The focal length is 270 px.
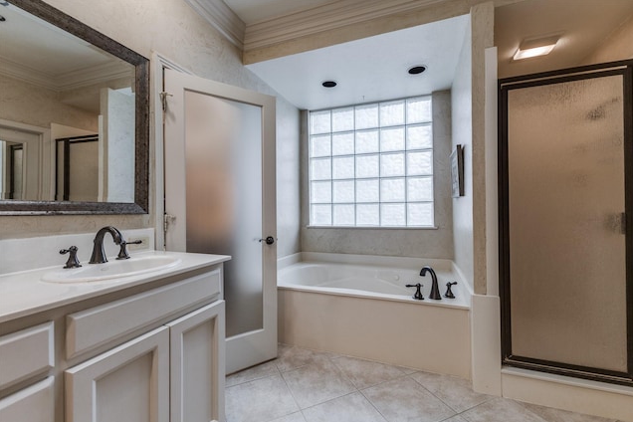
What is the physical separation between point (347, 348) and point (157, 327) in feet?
5.04

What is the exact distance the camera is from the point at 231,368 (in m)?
1.85

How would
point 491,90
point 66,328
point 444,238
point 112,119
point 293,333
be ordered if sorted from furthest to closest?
point 444,238
point 293,333
point 491,90
point 112,119
point 66,328

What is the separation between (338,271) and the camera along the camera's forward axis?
3.12 meters

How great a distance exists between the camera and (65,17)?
3.99 feet

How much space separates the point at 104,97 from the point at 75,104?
0.49 ft

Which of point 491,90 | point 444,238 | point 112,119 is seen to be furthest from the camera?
point 444,238

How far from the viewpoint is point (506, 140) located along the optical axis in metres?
1.65

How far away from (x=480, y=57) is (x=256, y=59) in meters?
1.73

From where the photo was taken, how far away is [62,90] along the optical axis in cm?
123

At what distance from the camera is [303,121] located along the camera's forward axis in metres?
3.51

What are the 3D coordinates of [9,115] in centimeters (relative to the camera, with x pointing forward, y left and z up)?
(106, 119, 37)

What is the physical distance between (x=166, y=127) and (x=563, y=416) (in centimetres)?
280

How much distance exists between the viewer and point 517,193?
1644 millimetres

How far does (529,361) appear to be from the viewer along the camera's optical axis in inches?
64.3

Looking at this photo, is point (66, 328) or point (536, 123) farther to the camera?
point (536, 123)

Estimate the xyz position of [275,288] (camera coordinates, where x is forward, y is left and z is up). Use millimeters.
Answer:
(2142, 325, -609)

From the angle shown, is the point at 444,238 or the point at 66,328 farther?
the point at 444,238

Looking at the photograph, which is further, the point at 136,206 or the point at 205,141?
the point at 205,141

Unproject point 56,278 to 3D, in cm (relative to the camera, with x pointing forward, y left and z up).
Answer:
(94, 90, -23)

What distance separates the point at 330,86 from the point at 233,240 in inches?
74.8

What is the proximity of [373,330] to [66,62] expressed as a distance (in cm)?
236

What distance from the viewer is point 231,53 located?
2.28 m
